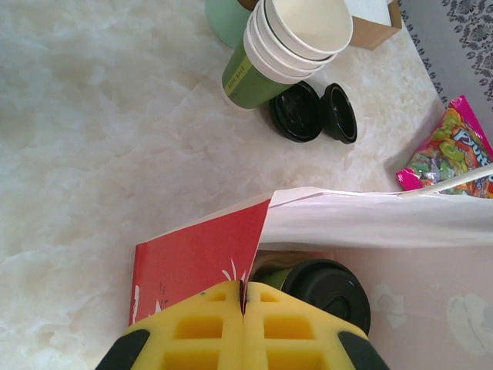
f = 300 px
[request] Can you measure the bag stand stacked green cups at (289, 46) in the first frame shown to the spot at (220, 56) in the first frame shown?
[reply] 16.3 centimeters
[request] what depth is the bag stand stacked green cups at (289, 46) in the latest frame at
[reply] 26.2 centimeters
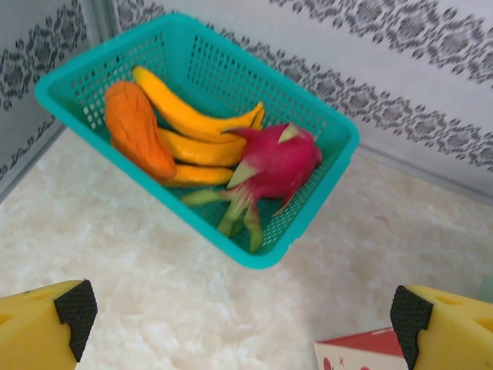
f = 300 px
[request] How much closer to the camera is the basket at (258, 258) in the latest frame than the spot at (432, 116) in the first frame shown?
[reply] 28.1 centimeters
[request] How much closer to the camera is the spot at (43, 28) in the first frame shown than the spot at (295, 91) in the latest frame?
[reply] 12.1 centimeters
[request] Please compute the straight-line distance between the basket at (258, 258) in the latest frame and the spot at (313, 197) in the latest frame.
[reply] 10.1 centimeters
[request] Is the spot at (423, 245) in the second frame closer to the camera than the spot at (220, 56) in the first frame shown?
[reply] no
